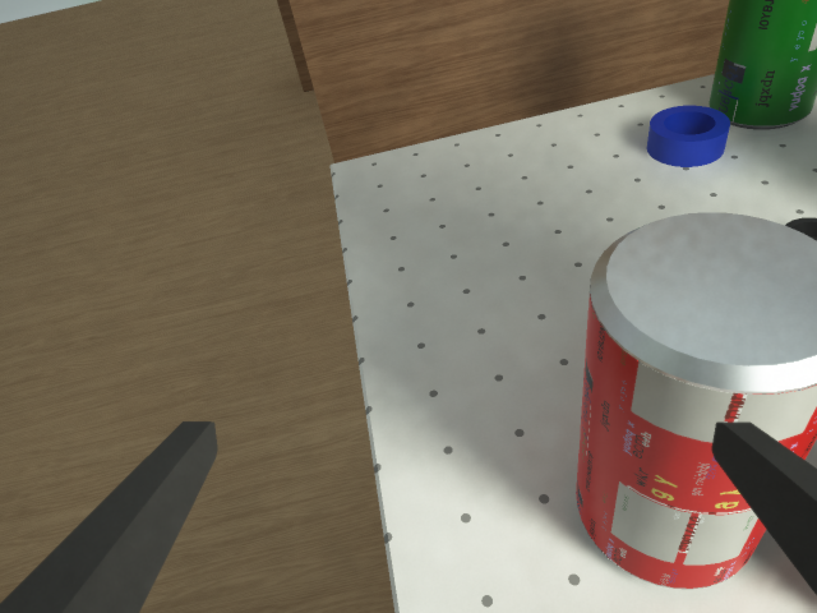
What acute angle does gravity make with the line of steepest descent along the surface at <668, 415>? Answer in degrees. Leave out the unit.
0

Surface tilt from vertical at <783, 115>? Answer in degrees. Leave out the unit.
0

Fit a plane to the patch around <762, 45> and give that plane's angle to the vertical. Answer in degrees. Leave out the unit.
0

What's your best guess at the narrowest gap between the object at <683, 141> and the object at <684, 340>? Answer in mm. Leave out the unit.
218

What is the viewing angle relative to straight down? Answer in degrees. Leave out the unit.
47

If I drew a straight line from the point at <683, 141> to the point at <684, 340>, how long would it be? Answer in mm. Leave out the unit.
293

